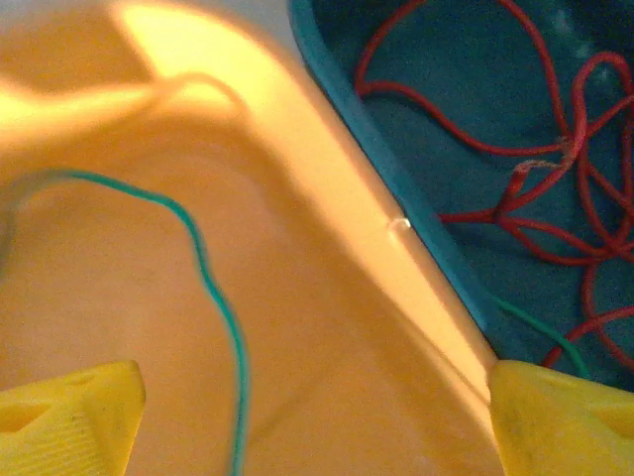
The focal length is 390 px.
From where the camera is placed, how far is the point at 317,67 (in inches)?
3.84

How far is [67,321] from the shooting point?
5.45 inches

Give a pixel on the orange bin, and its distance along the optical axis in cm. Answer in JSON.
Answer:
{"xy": [109, 297], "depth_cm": 14.2}

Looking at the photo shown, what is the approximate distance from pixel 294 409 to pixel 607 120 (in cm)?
19.1

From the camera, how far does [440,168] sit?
0.166 metres

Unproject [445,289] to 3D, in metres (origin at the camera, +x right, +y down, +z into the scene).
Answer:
(0.032, 0.011, 0.094)

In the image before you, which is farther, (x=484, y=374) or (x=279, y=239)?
(x=279, y=239)

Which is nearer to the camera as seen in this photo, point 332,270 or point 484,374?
point 484,374

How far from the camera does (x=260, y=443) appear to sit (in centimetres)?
14.1

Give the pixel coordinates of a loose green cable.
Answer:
[211,288]

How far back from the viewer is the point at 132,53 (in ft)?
0.352

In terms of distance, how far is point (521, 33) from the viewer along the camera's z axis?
18.2 centimetres

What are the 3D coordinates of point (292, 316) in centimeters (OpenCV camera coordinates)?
(-0.7, 2.9, 14.9)

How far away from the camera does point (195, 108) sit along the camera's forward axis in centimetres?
12.7

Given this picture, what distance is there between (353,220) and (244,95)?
0.157ft

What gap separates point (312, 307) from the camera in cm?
15.0

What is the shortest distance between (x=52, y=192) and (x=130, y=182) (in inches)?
1.05

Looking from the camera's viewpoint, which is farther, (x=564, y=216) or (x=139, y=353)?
(x=564, y=216)

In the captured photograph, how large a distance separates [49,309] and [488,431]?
14.7 cm
